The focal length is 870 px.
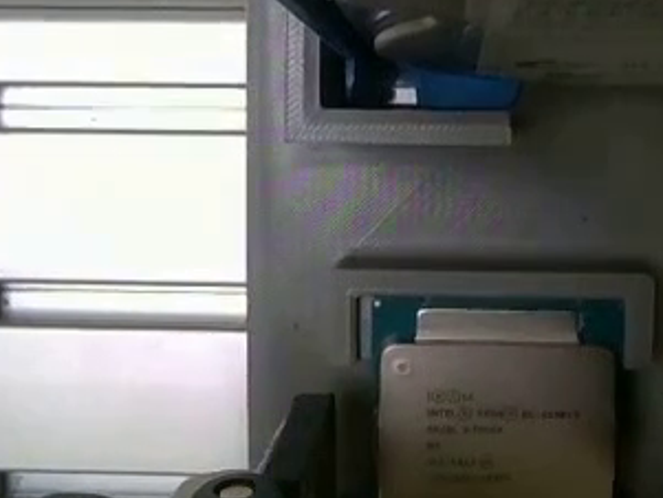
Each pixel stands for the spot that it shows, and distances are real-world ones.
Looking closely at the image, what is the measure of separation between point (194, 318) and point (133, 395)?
0.068 ft

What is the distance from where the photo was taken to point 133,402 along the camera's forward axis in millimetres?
186

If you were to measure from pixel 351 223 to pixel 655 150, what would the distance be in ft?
0.19

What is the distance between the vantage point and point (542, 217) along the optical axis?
0.16 metres

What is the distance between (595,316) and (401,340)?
0.115 ft

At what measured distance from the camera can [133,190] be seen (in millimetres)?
179

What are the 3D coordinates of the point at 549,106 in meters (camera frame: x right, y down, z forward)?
(0.041, -0.026, 0.157)

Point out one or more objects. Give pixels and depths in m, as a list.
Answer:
- small flat square cpu (498, 435): 0.155 m

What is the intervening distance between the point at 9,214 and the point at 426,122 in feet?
0.33

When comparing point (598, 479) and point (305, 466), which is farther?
point (598, 479)

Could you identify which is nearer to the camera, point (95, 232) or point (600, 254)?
point (600, 254)

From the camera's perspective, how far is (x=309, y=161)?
6.50 inches

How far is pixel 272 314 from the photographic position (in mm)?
171

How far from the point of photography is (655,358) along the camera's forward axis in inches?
6.37

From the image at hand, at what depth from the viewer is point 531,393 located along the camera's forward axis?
0.502 ft

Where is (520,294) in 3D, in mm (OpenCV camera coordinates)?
(34, 8, 154)

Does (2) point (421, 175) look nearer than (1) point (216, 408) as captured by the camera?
Yes

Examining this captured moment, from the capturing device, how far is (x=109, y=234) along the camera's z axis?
181mm
